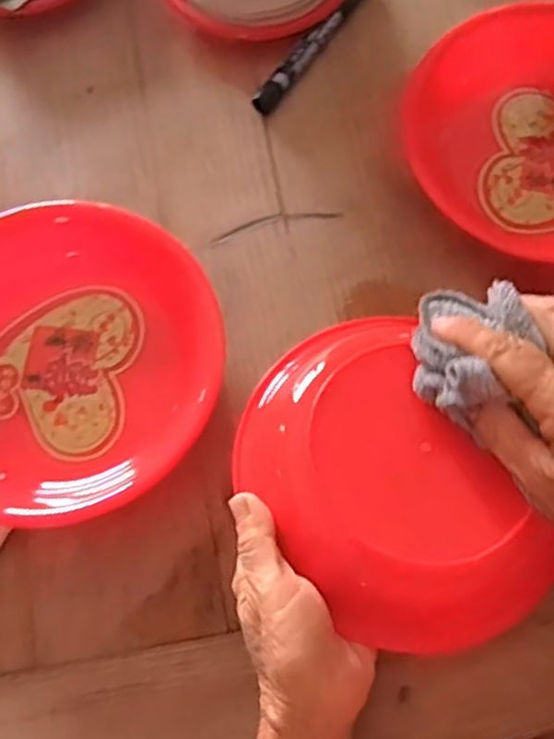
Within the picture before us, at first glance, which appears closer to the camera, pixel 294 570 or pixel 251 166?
pixel 294 570

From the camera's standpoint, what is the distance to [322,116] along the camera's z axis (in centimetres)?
51.2

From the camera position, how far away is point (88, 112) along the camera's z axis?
0.525 metres

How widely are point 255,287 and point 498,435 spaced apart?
0.191 metres

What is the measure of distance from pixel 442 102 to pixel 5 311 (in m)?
0.298

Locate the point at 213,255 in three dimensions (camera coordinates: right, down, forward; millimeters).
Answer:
(-40, -73, 482)

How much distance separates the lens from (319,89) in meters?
0.521

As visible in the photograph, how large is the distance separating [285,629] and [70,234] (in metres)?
0.253

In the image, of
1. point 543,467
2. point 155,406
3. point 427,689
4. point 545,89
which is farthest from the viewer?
point 545,89

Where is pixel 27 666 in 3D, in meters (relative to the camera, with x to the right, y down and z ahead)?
(-0.138, 0.165, 0.401)

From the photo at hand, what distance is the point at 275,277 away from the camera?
0.471 metres

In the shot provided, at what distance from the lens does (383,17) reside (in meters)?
0.539

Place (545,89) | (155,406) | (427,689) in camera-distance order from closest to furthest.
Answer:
(427,689), (155,406), (545,89)

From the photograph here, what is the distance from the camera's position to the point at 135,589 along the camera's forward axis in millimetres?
406

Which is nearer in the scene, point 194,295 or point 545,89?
point 194,295

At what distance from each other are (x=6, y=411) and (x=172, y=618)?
159 mm

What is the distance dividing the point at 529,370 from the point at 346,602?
5.63 inches

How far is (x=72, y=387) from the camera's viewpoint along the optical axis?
447 millimetres

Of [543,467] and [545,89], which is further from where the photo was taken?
[545,89]

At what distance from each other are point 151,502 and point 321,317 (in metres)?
0.152

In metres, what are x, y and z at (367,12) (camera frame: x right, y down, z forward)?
(0.066, -0.255, 0.541)

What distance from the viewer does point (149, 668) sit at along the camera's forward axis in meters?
0.394

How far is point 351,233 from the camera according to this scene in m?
0.480
